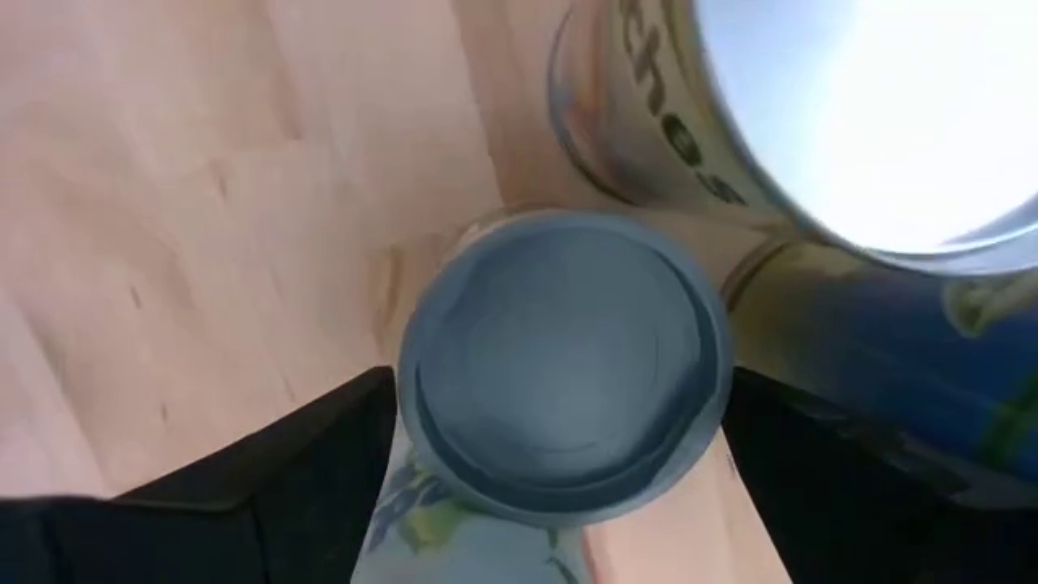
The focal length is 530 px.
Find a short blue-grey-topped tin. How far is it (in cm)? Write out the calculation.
Pixel: (560, 365)
Endpoints: (398, 369), (732, 369)
Apparent size = 732 - 398 = 334 px
True size ≈ 6.4 cm
Depth = focal length * true size / apparent size = 530 * 6.4 / 334 = 10.2 cm
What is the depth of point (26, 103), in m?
0.133
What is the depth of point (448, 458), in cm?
10.1
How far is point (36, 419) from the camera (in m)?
0.151
